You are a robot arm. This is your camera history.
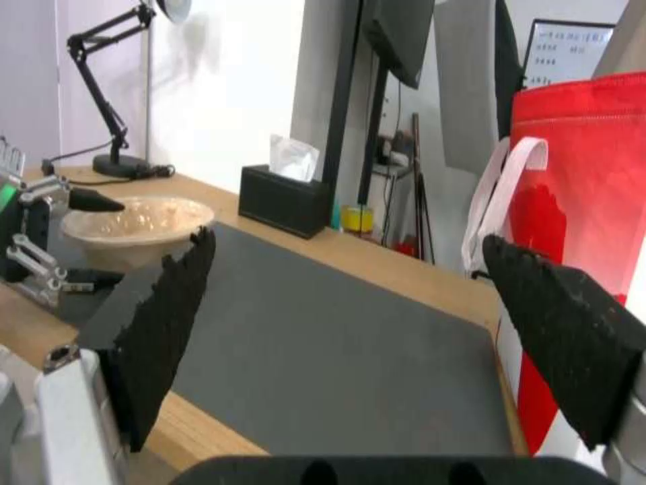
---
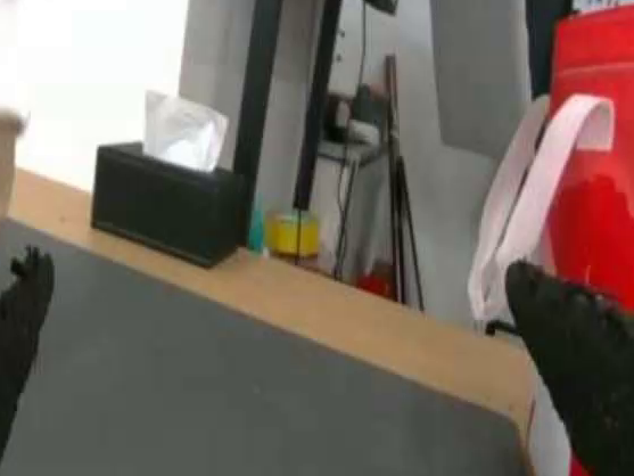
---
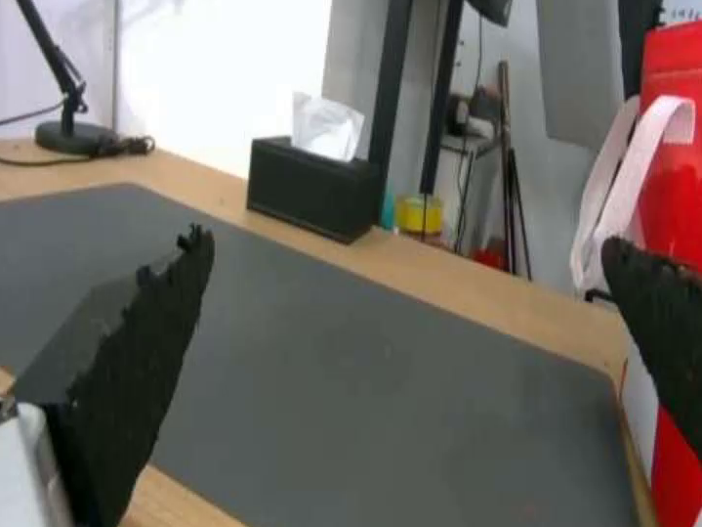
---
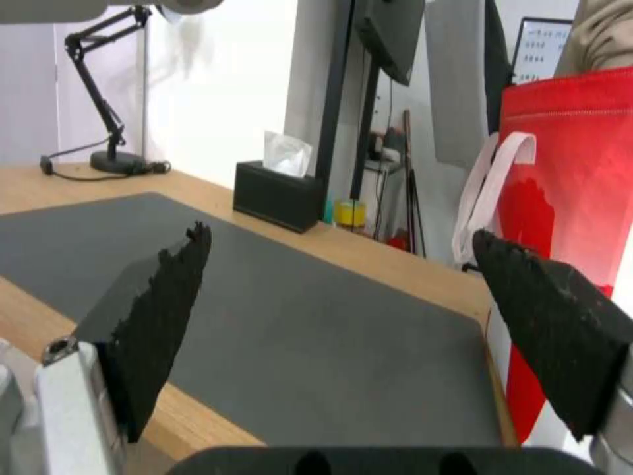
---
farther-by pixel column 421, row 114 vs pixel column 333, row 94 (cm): 192.5
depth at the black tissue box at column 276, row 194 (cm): 80.0
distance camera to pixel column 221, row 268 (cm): 56.3
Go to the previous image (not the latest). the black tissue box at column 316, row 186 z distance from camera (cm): 79.7
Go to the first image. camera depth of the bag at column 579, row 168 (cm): 28.9
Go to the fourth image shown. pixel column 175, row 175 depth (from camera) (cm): 102.2
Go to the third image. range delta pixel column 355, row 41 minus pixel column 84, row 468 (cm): 93.6
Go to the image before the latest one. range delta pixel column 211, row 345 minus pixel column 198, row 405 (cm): 7.6
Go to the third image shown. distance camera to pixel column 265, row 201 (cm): 83.9
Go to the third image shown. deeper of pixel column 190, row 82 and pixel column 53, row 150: pixel column 190, row 82
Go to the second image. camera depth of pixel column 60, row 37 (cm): 97.6
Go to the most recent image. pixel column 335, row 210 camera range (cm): 121.4
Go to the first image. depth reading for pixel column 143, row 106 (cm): 112.4
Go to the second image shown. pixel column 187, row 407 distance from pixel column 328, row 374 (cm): 17.3
